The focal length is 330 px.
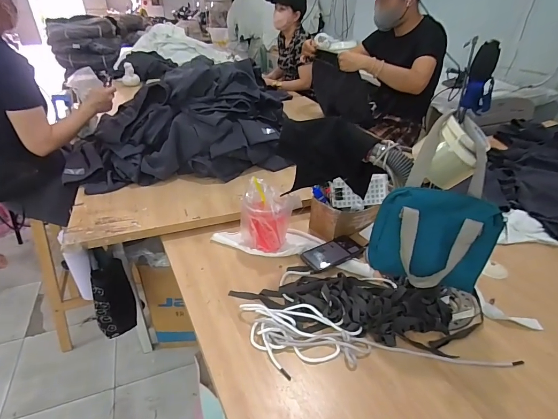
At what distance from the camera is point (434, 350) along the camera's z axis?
0.632m

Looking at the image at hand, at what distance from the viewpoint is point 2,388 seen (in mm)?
1334

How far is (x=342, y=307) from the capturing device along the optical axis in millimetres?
695

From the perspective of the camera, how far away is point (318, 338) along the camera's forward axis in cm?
64.5

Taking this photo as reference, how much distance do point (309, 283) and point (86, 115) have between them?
956 millimetres

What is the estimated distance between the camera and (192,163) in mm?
1114

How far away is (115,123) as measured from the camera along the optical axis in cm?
111.9

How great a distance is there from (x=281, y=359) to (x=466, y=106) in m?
0.532

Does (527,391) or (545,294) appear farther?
(545,294)

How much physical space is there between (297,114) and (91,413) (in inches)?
61.77

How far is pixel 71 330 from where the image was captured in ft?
5.267

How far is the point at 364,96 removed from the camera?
4.948 feet

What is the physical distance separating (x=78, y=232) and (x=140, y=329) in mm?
731

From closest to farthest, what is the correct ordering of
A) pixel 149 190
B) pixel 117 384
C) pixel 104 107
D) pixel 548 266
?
pixel 548 266
pixel 149 190
pixel 104 107
pixel 117 384

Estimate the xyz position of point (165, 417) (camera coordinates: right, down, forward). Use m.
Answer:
(-0.430, 0.785, 1.240)

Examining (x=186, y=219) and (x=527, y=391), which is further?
(x=186, y=219)

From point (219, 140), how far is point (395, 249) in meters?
0.712

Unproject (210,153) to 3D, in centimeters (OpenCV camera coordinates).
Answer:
(-22.6, -18.2, 109.0)

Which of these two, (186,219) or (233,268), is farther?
(186,219)

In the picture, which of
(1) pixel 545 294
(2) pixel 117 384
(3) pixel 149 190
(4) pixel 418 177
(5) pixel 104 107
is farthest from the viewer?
(2) pixel 117 384

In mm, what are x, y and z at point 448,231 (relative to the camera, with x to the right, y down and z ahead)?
(280, 37, 563)

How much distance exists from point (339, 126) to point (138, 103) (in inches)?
30.58

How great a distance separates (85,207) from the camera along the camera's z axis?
0.970 m
